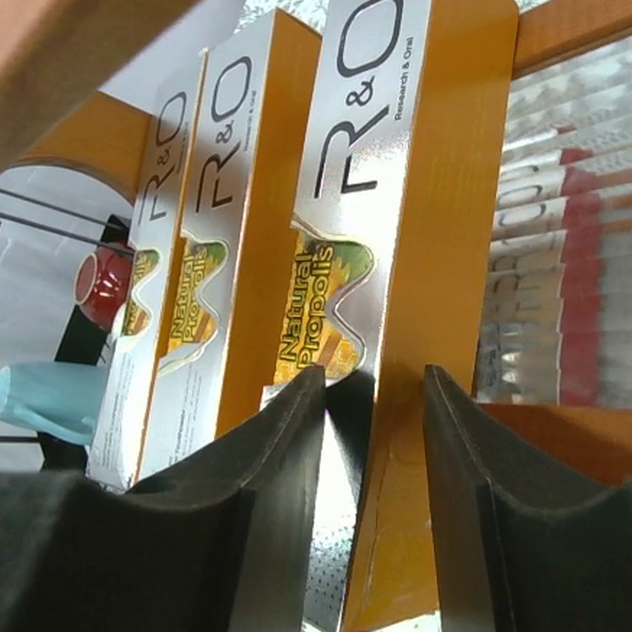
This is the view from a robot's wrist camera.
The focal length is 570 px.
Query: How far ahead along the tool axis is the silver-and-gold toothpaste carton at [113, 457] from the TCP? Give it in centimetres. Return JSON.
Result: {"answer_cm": 1.6}
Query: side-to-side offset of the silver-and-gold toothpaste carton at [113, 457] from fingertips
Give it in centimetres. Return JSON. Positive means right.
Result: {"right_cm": -10.4}
